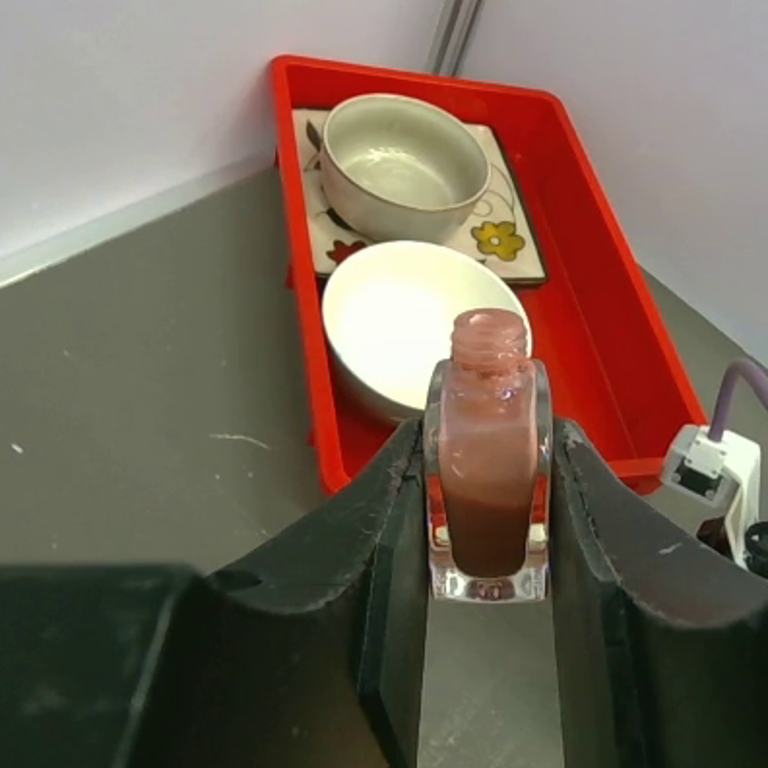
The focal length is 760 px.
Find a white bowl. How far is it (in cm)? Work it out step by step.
Pixel: (404, 169)
Edge pixels: (323, 165), (489, 171)
Span in pixels = √((489 - 323)² + (171 - 165)²) = 166 px
True span ≈ 14.6 cm
Depth = focal length × true span / span in pixels = 760 × 14.6 / 166 = 66.8 cm
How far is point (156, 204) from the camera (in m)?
0.640
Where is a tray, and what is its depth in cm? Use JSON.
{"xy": [619, 379], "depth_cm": 65.5}
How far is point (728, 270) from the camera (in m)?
0.778
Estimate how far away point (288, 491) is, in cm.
51.8
